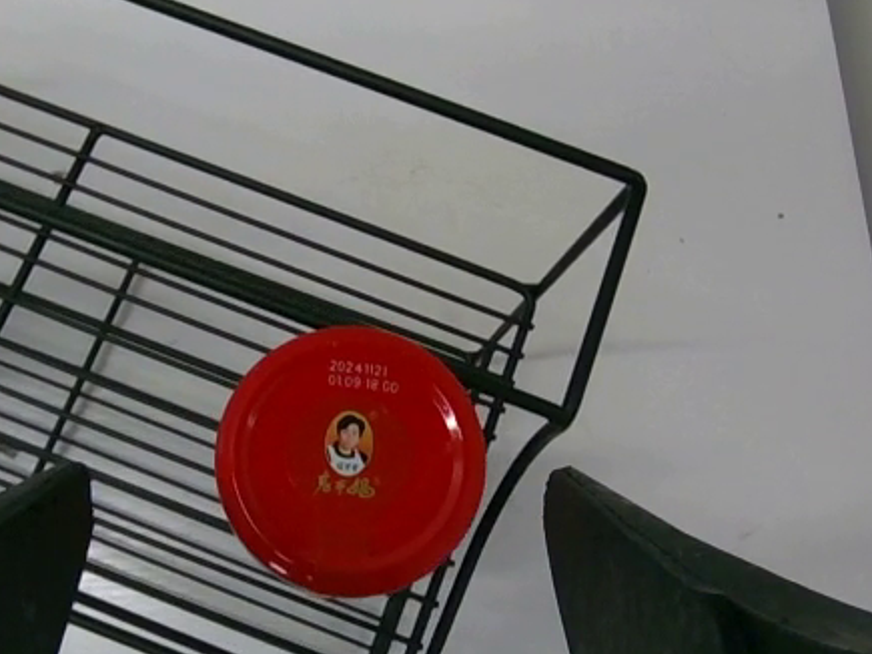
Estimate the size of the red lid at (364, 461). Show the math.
Real span ≈ 6.4 cm
Endpoints: (217, 461), (484, 461)
Span in pixels = 484 - 217 = 267 px
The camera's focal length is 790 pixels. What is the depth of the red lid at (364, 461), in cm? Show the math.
Distance = focal length · real span / span in pixels = 790 · 6.4 / 267 = 18.9 cm
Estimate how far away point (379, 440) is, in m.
0.191
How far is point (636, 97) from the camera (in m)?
0.524
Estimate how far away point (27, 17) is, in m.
0.511
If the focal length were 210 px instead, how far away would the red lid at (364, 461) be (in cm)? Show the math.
Distance = focal length · real span / span in pixels = 210 · 6.4 / 267 = 5.0 cm
